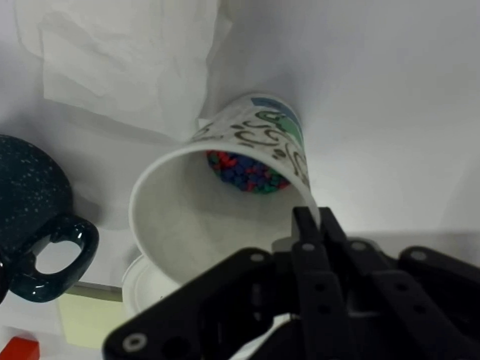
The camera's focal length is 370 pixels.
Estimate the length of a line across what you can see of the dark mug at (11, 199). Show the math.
True size ≈ 11.4 cm
Edges: (11, 136), (11, 292)
Size in the image = 292 - 136 = 156 px
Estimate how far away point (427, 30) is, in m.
0.21
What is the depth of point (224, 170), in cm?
24.4
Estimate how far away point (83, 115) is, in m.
0.26
